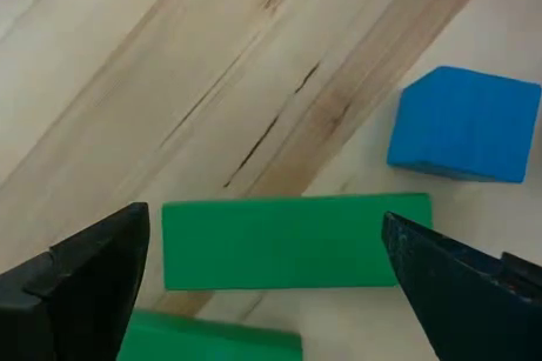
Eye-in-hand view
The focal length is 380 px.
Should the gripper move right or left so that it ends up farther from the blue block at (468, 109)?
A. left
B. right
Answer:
A. left
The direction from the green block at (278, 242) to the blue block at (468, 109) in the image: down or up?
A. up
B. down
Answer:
A. up
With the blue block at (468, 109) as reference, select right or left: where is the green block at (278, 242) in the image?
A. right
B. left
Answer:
B. left
